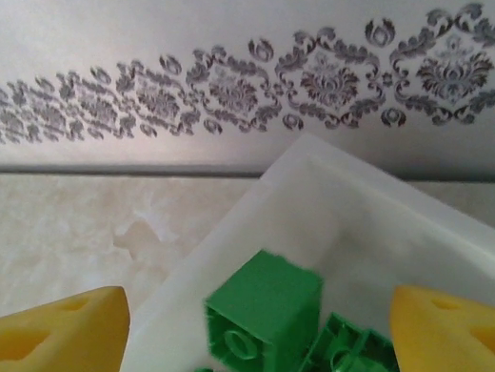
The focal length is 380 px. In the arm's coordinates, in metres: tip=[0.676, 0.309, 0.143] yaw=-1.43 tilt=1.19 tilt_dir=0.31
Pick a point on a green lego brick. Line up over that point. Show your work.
Green lego brick: pixel (348, 357)
Spot straight below the gripper: (329, 365)
Error right in the picture ≈ 0.011 m
Error up in the picture ≈ -0.003 m
Picture right, in the arm's axes = (cos(yaw), sin(yaw)) = (cos(-1.43), sin(-1.43)) = (0.140, -0.990)
Picture up, in the arm's axes = (-sin(yaw), cos(yaw)) = (0.990, 0.140)
Move = error right · picture right + error up · picture up = 0.011 · (0.140, -0.990) + (-0.003) · (0.990, 0.140) = (-0.001, -0.011) m
New position = tip + move = (0.676, 0.309) + (-0.001, -0.011) = (0.675, 0.298) m
Distance to move = √((-0.001)² + (-0.011)²) = 0.011 m
Lined up to begin with (within 0.02 m)? 0.011 < 0.02, so yes
